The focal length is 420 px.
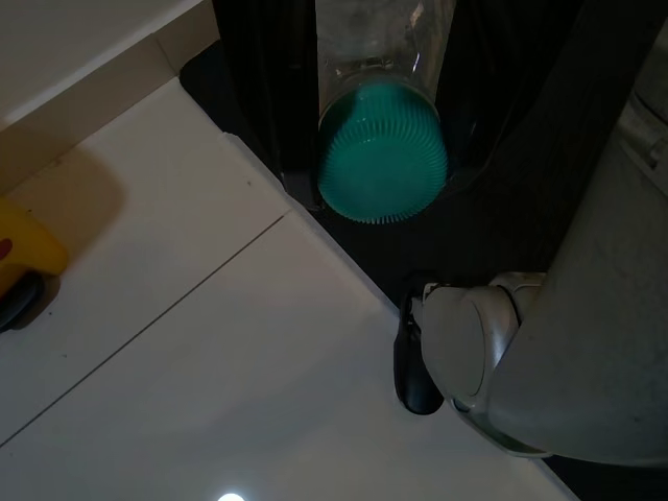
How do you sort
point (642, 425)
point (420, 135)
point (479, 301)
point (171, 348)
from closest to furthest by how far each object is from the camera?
point (420, 135), point (642, 425), point (479, 301), point (171, 348)

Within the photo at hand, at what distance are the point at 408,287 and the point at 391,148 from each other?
1.739 ft

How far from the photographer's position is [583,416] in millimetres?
164

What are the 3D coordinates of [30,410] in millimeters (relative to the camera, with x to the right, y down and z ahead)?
(-389, 198, 521)

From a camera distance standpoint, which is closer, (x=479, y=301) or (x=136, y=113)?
(x=479, y=301)

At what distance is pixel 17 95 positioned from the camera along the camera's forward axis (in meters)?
0.524

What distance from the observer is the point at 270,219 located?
62.0cm

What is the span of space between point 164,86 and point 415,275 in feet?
1.686

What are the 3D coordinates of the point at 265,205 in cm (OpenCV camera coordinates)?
(-10.5, -7.7, 62.6)

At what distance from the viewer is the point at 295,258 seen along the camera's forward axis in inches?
23.72

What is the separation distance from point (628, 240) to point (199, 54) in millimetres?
728

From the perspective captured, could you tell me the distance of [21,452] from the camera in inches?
19.93

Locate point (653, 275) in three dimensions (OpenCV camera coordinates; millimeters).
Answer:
(96, 6, 124)

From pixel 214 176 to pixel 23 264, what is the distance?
27.7 centimetres

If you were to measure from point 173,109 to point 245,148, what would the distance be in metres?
0.144

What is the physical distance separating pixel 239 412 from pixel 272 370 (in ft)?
0.221

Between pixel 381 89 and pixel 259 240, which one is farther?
pixel 259 240

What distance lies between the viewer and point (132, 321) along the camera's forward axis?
0.558m

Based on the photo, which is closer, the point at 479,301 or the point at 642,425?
the point at 642,425

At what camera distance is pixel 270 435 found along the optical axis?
20.55 inches

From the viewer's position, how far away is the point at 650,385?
13.4 centimetres

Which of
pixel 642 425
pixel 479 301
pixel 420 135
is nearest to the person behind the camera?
pixel 420 135

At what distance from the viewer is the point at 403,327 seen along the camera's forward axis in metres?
0.548
